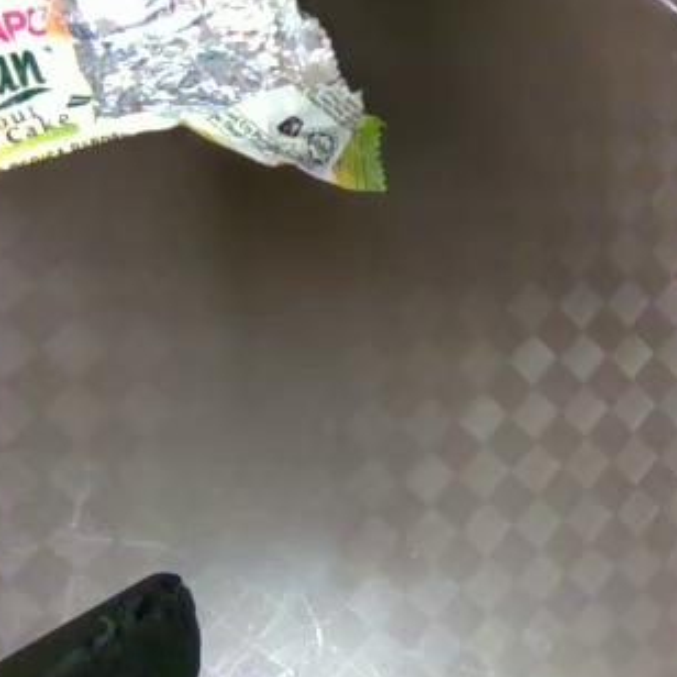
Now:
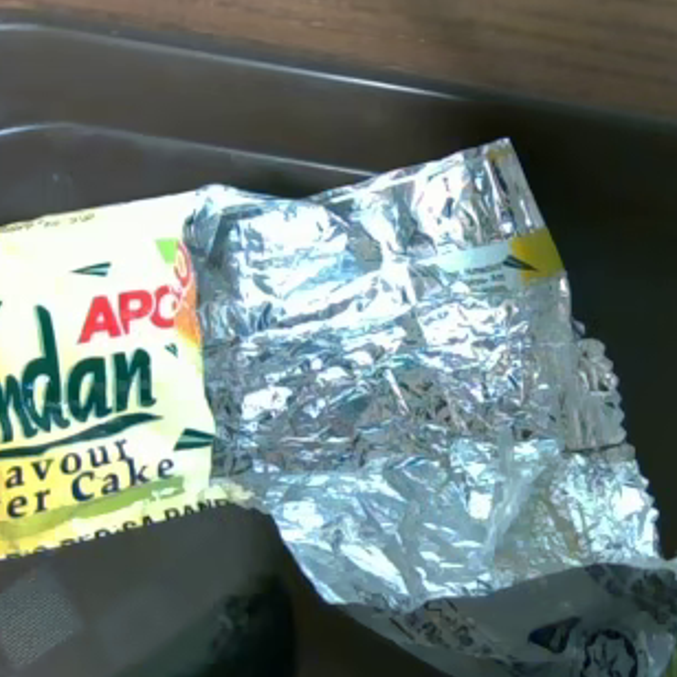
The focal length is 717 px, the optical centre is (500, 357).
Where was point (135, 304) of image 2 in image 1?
[14, 20]
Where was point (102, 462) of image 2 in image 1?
[21, 120]
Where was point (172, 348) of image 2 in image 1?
[47, 48]
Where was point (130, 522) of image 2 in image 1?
[51, 152]
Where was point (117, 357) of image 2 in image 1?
[12, 55]
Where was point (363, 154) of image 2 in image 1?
out of view
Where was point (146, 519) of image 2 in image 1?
[60, 150]
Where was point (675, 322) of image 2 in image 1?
[372, 18]
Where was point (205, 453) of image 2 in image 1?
[88, 108]
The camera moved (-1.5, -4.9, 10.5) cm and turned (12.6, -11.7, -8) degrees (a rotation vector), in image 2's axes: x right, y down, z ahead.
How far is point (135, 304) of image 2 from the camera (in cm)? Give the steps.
In image 1: (14, 20)
Lens distortion: too large to triangulate
Depth by eye ≈ 11.9 cm
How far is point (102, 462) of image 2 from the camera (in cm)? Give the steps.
In image 1: (21, 120)
Lens distortion: too large to triangulate
Depth by eye ≈ 11.3 cm
